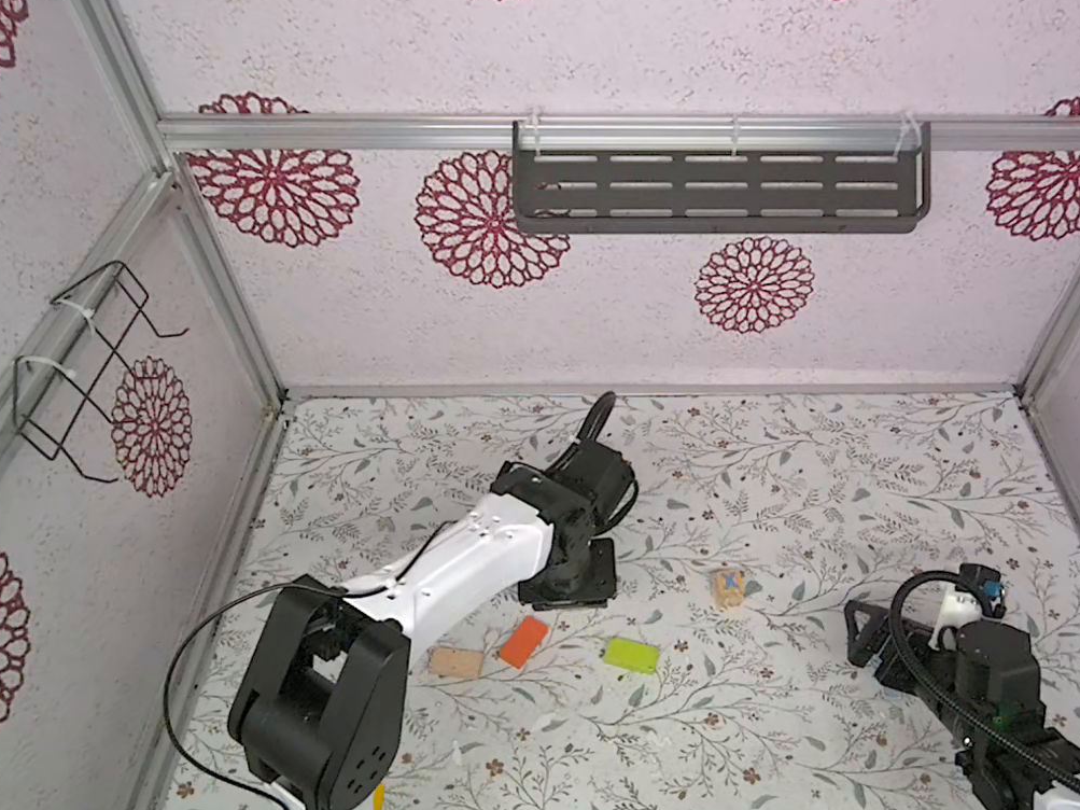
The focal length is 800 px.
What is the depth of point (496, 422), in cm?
120.2
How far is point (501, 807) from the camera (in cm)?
84.5
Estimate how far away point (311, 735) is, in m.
0.491
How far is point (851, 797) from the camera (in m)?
0.857
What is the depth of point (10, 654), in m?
0.746
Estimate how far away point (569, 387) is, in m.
1.266
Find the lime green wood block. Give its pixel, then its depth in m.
(629, 654), 0.961 m
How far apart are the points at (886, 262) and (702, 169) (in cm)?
31.0
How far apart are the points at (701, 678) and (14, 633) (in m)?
0.698
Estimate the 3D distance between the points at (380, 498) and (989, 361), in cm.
94.0
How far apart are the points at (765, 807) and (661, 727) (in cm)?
13.7
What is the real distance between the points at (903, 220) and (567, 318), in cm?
47.8
